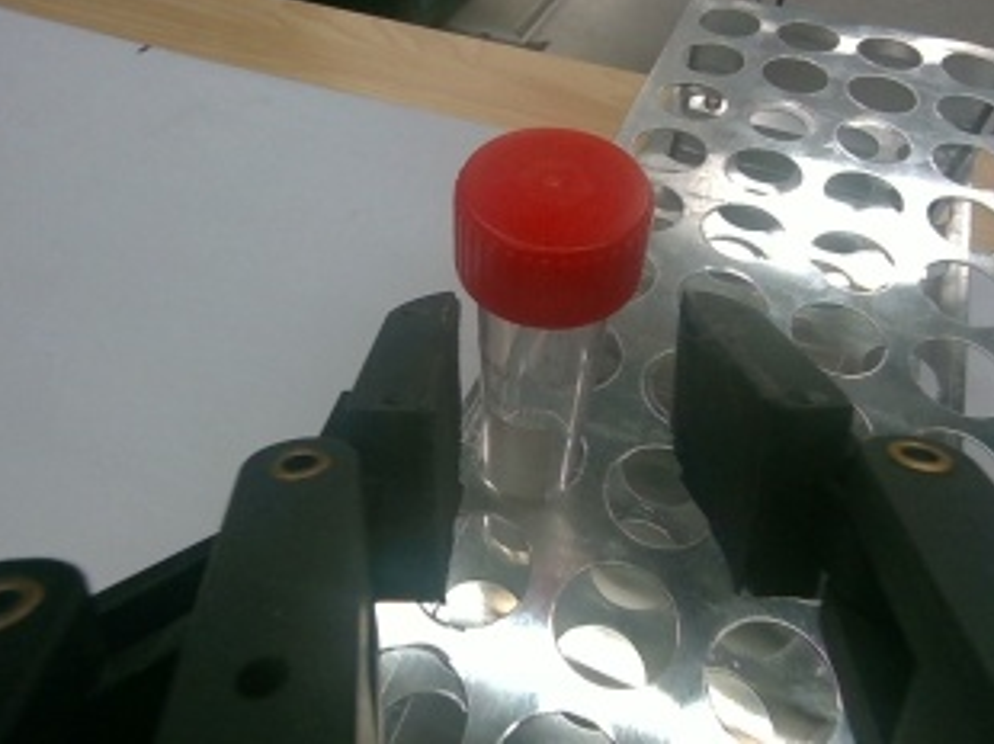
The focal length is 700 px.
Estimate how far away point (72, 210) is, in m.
0.266
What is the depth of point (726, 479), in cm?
8.4
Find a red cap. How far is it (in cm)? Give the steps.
Pixel: (556, 190)
Edge pixels: (456, 229), (646, 229)
Size in the image = 646 - 456 = 190 px
Physical size ≈ 1.9 cm
Depth = focal length · physical size / size in the image = 700 · 1.9 / 190 = 7.0 cm
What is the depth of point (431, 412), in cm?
7.6
